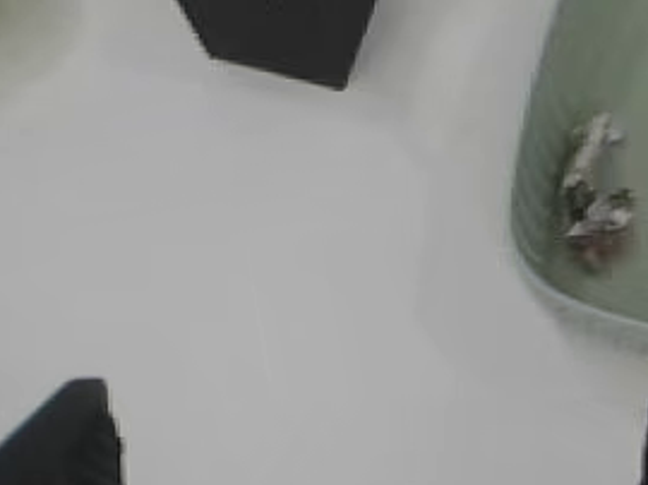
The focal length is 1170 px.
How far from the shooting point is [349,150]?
546mm

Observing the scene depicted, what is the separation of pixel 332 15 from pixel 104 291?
0.17m

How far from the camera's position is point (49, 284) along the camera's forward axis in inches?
21.71

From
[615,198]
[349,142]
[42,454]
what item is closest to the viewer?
[42,454]

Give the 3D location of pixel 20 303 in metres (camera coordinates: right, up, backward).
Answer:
(-0.138, -0.027, -0.551)

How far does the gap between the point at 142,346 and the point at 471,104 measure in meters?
0.19

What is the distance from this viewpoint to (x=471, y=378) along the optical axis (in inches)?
19.91

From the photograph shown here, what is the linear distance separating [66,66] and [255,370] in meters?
0.18

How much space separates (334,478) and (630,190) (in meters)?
0.18

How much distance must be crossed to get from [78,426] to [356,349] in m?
0.41

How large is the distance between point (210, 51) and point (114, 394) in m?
0.17

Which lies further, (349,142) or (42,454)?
(349,142)

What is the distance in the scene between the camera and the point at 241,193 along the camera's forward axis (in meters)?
0.55

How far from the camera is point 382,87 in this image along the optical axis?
552mm

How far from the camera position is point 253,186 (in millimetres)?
548

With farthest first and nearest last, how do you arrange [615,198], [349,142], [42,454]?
[349,142] → [615,198] → [42,454]

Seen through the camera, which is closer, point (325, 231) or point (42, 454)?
point (42, 454)

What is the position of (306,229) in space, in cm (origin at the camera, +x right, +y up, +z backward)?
(-0.8, 0.6, -53.8)

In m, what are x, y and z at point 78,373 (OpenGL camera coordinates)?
(-0.109, -0.058, -0.536)

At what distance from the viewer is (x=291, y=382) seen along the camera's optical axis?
51.9 cm

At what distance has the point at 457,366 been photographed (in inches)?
20.03

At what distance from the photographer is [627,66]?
0.53 metres
